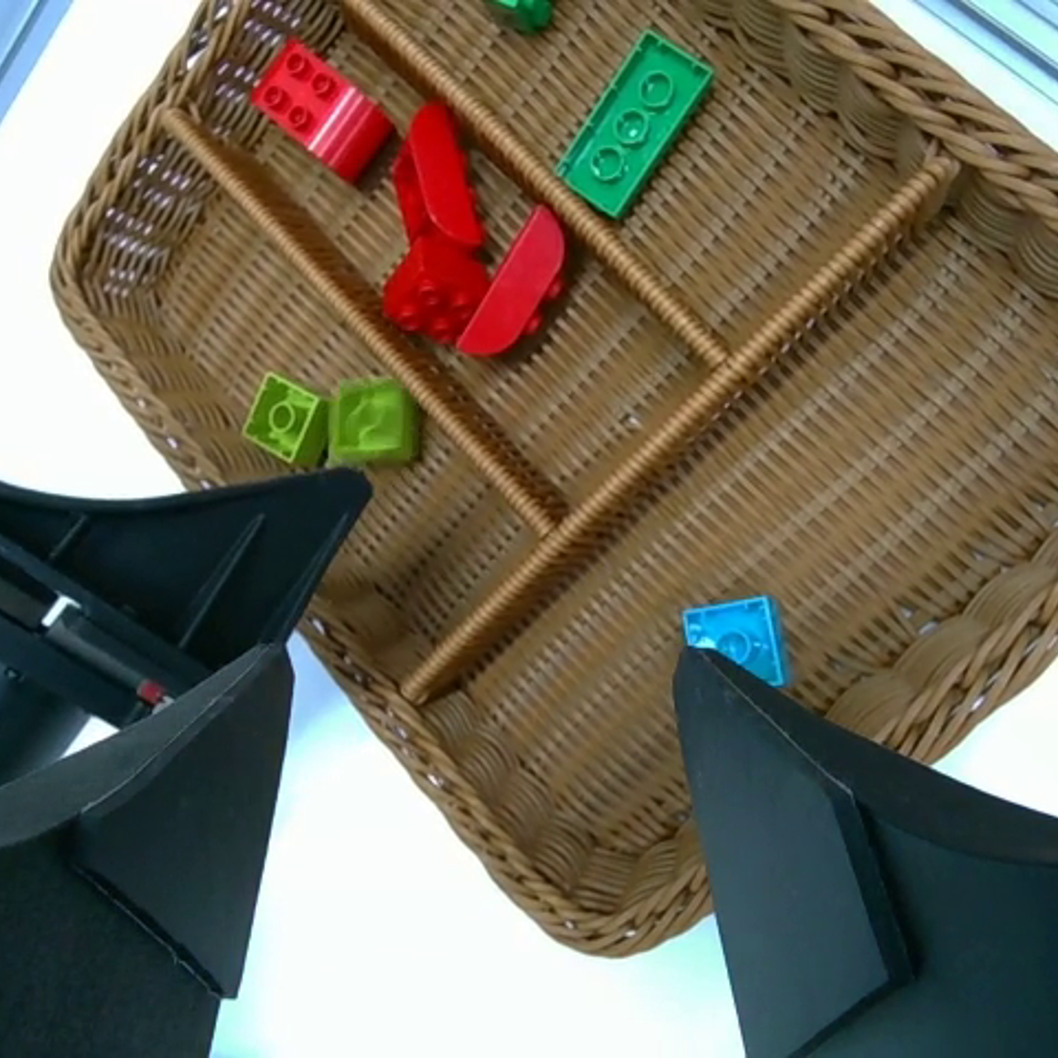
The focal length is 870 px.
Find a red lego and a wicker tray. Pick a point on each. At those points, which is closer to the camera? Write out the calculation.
Red lego: at (307, 98), depth: about 36.1 cm
Wicker tray: at (860, 380), depth: about 31.8 cm
Depths: 31.8 < 36.1
Answer: wicker tray
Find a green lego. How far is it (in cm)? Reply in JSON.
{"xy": [660, 87], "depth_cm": 33.5}
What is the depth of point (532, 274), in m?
0.332
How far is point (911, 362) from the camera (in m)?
0.312
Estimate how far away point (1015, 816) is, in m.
0.077
